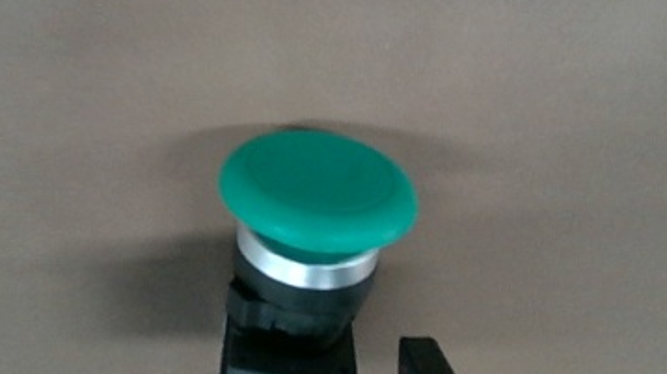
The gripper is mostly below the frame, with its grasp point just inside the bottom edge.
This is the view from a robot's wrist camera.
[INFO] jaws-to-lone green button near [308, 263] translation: Right 2 cm / up 3 cm / back 3 cm
